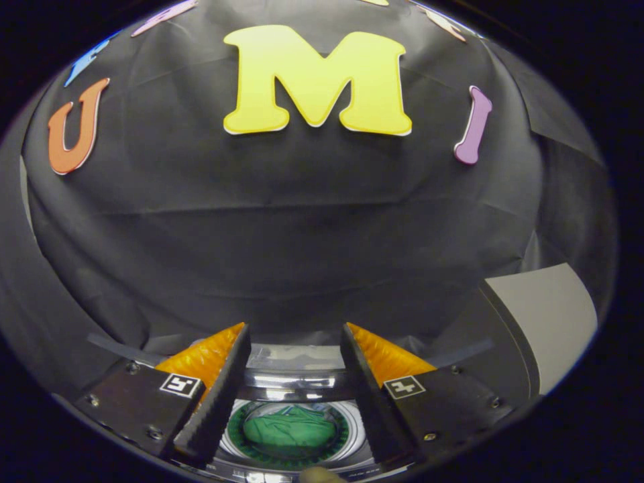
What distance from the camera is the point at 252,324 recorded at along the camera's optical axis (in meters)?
0.644

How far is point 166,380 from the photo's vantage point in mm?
53

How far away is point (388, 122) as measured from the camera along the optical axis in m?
0.330

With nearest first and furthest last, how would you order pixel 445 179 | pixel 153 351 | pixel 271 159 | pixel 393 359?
pixel 393 359
pixel 271 159
pixel 445 179
pixel 153 351

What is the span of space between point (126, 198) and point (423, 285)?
2.954 ft

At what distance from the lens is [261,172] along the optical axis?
1.200 feet

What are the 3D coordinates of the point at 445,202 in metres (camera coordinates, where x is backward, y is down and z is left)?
(-0.490, -0.115, -0.324)

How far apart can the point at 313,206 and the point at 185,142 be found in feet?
0.965

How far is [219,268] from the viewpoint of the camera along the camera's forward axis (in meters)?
0.486

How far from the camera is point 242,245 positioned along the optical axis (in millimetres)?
456

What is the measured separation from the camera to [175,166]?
318mm

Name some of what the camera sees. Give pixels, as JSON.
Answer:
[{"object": "washing machine", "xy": [295, 386]}, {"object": "green garment", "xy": [290, 429]}]

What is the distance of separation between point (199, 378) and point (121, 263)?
61.6cm

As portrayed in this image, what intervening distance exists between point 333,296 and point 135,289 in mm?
637

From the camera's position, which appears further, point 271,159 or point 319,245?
point 319,245

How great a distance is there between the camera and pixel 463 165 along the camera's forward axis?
435 millimetres

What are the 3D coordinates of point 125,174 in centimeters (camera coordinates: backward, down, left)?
(-29.0, -17.0, 41.4)

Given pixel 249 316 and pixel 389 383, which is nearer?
pixel 389 383
